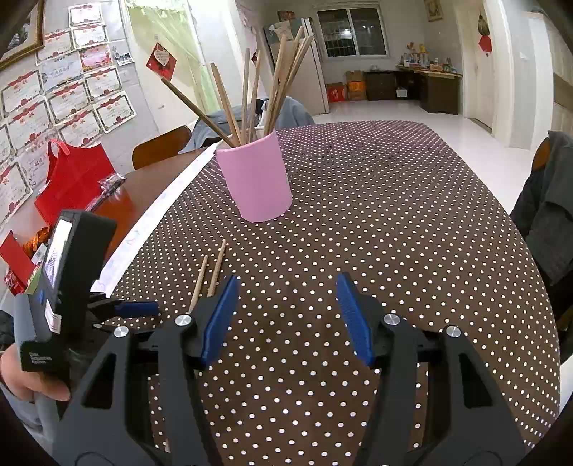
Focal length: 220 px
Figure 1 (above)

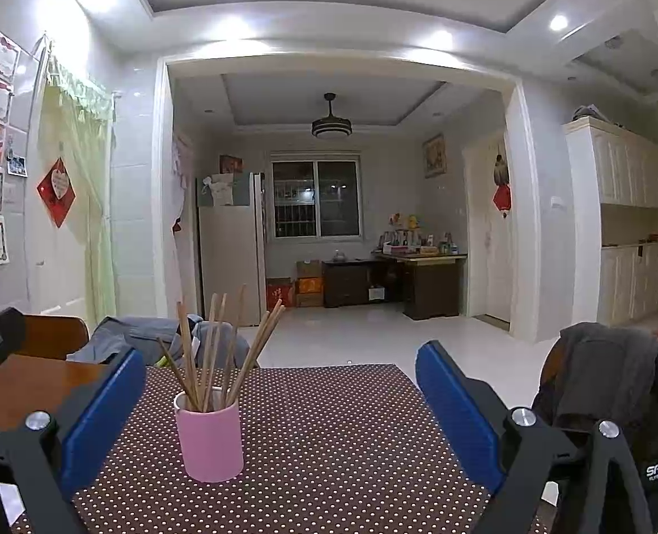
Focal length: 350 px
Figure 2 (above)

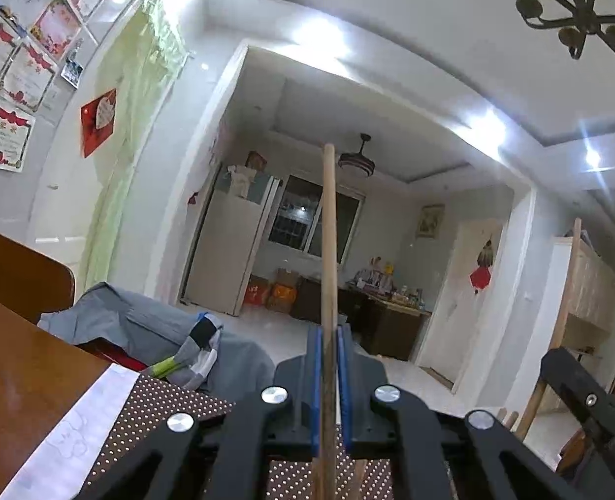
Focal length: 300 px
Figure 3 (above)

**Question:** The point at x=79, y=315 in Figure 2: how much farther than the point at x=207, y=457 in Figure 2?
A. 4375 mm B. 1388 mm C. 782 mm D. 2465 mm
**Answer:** B

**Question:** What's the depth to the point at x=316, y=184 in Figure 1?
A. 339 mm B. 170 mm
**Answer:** A

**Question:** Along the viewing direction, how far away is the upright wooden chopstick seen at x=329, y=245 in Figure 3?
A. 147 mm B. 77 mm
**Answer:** A

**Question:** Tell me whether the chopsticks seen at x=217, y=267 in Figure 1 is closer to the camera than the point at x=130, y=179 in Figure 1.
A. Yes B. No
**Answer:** A

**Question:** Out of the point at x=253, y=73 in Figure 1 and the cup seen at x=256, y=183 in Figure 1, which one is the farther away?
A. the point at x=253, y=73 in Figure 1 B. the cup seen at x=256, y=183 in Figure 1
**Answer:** A

